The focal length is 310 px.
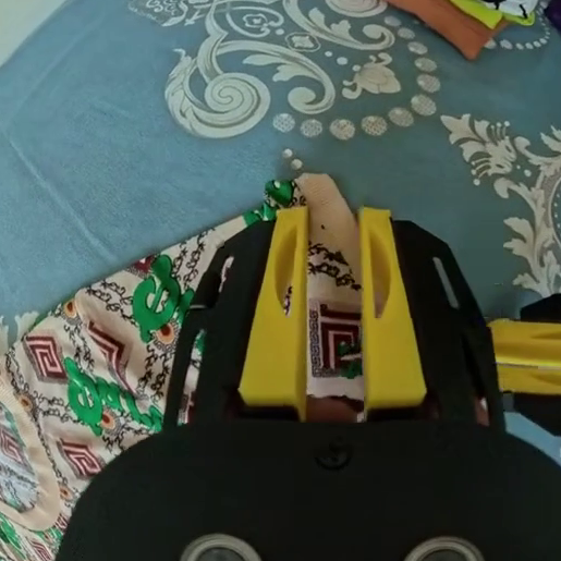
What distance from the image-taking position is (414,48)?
19.8 centimetres

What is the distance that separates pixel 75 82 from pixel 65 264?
0.170 m

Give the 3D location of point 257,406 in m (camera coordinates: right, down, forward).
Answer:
(-0.006, 0.029, 0.070)

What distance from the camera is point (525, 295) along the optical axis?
0.177 meters

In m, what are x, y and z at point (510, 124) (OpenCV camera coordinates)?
(0.194, -0.127, 0.187)

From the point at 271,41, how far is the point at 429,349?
10.28 inches

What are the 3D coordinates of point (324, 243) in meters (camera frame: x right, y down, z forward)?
(0.027, -0.023, 0.192)

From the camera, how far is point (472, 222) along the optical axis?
0.611 ft

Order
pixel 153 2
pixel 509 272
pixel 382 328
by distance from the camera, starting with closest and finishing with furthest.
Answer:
pixel 382 328
pixel 509 272
pixel 153 2

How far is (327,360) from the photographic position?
7.30 inches

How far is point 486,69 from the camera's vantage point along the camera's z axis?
7.54 inches

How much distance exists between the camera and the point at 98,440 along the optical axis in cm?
20.0

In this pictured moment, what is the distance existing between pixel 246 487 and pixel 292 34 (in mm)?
292

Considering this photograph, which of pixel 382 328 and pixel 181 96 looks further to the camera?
pixel 181 96

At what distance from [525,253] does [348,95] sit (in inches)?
7.25

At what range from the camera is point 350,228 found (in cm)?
19.0

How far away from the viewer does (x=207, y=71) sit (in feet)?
0.686

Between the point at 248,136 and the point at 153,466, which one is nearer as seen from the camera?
the point at 153,466

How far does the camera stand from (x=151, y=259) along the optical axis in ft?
0.665

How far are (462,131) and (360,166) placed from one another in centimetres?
9.4

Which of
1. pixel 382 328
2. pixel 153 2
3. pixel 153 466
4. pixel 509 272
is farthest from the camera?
pixel 153 2

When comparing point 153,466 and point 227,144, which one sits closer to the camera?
point 153,466
